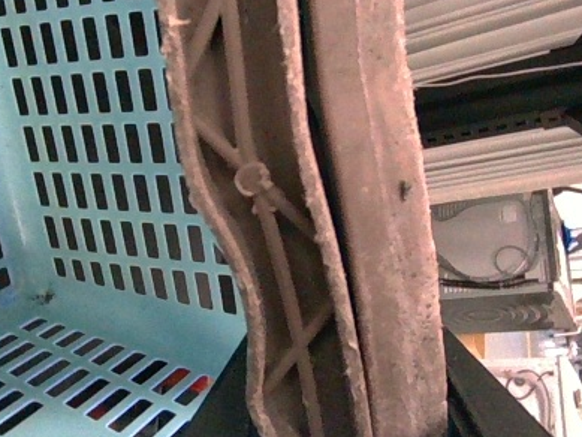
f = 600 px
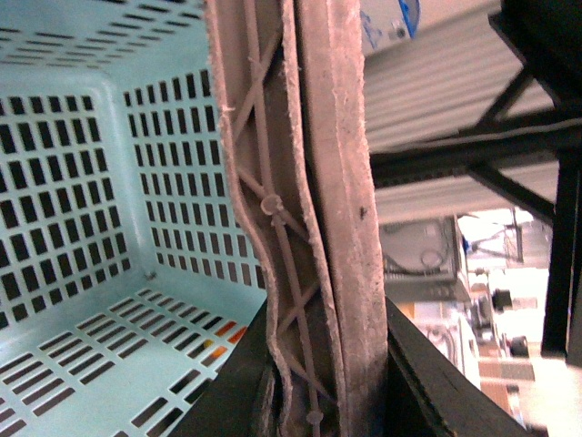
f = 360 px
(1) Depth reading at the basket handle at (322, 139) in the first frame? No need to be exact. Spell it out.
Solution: seventy-five millimetres
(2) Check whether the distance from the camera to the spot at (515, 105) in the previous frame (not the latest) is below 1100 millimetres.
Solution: yep
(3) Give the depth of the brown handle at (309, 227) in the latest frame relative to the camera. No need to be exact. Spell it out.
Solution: seventy-four millimetres
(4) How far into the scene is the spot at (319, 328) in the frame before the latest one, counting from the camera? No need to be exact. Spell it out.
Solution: seventy-six millimetres
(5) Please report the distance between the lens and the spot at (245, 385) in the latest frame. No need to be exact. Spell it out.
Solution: sixty-four millimetres
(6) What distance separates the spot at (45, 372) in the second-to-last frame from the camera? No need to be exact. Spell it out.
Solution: three hundred seventeen millimetres
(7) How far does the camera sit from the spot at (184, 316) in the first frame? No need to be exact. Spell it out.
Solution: three hundred twenty-six millimetres
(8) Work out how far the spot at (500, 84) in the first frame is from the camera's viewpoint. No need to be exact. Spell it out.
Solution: seven hundred eighty-one millimetres
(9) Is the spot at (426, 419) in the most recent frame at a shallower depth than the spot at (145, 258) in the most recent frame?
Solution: yep
